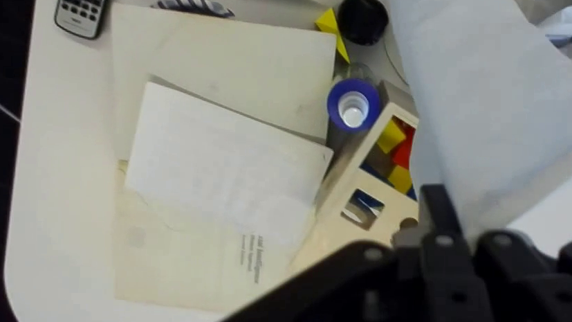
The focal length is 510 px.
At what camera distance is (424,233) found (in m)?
0.145

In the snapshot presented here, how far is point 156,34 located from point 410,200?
32.1 cm

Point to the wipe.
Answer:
[491, 70]

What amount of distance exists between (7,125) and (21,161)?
898 mm

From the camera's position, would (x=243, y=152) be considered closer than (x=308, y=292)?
No

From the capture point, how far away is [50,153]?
0.687 meters

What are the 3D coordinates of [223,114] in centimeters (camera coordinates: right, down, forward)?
(-6.8, -5.2, 57.8)

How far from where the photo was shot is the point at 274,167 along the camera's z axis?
1.945ft

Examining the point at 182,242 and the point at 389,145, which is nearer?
the point at 389,145

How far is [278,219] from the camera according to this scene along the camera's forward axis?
61.5 centimetres

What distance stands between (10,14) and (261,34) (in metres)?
1.106

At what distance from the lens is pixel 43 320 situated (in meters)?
0.766

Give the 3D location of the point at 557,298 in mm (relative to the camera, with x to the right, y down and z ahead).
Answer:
(52, 26, 92)

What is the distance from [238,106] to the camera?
1.888 ft

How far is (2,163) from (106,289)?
3.171ft

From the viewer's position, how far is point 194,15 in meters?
0.553

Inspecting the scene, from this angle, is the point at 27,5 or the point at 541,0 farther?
the point at 27,5

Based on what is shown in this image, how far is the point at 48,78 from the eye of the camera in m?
0.656
